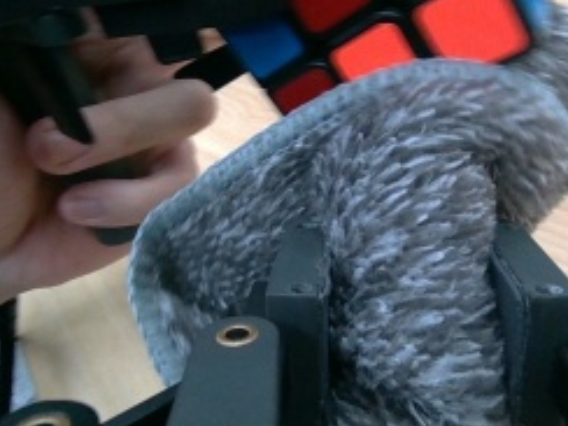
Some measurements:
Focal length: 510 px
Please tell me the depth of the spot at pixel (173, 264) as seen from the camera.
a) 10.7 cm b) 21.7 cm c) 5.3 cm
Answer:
a) 10.7 cm
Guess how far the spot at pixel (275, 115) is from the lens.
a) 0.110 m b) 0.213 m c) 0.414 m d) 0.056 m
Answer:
c) 0.414 m
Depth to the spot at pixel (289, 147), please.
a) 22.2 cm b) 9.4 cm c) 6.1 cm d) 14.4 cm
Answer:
b) 9.4 cm
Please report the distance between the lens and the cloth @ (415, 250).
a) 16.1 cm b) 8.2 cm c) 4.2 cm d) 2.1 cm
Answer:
b) 8.2 cm
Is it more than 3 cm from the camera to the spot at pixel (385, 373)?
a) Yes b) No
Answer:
a) Yes
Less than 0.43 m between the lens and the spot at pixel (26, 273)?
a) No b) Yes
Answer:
b) Yes
